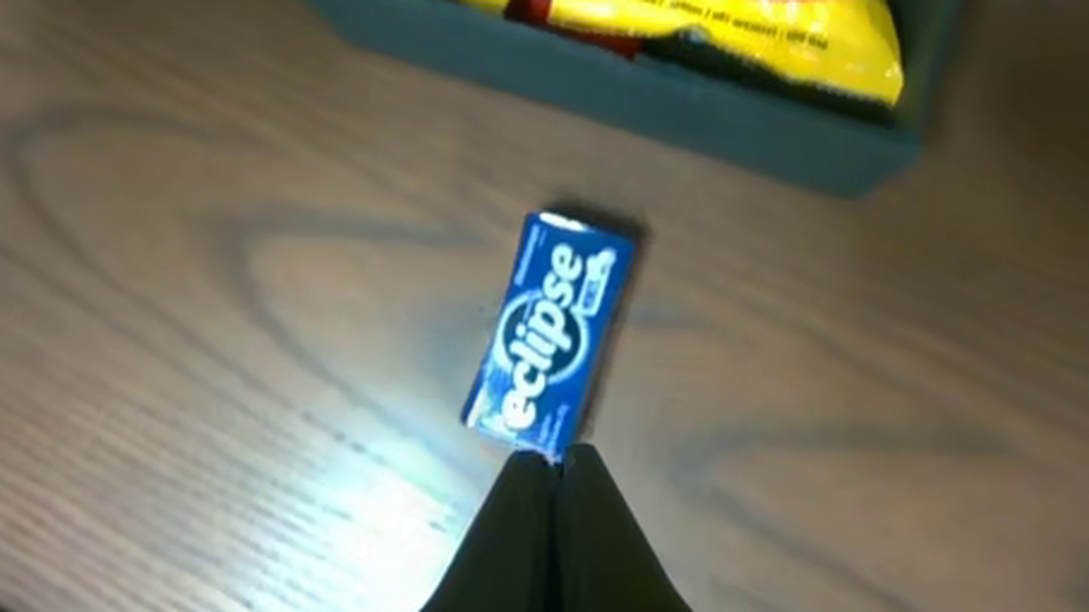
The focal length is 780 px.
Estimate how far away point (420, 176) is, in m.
0.302
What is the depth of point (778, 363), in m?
0.274
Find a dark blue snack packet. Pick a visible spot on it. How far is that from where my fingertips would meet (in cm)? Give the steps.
Where the fingertips would meet: pixel (547, 506), depth ~ 9.5 cm
Dark blue snack packet: pixel (526, 399), depth ~ 26.0 cm
Forward = object depth - fingertip depth = 26.0 - 9.5 = 16.5 cm
Right of the fingertips ~ -0.7 cm
Down from the fingertips ~ 2.5 cm
Distance = sqrt(forward**2 + right**2 + down**2) = sqrt(16.5**2 + (-0.7)**2 + 2.5**2) = 16.7 cm
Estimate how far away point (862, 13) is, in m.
0.231
